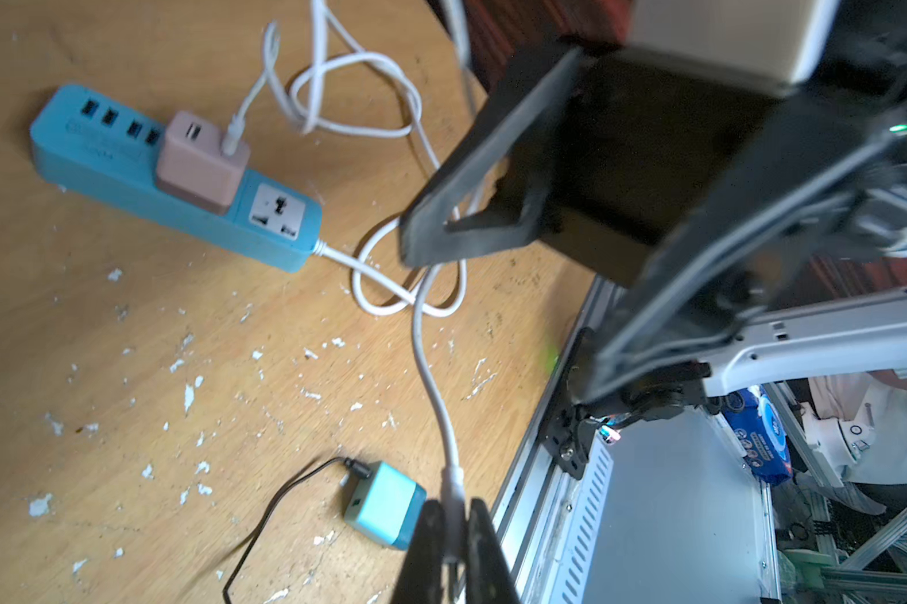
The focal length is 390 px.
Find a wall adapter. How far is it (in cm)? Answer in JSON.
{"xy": [200, 158], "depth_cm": 21.4}
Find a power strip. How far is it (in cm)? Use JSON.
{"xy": [120, 158], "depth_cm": 22.7}
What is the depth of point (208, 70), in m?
0.32
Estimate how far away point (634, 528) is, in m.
0.47
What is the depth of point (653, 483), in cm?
53.4
